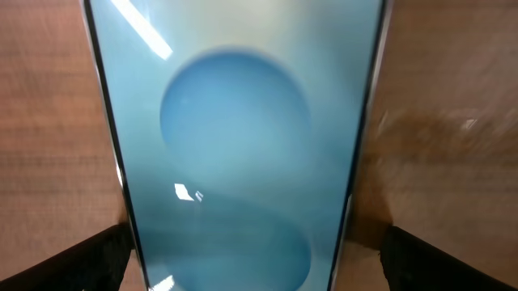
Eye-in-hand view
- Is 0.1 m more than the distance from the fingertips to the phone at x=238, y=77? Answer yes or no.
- yes
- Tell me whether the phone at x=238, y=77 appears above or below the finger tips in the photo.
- above
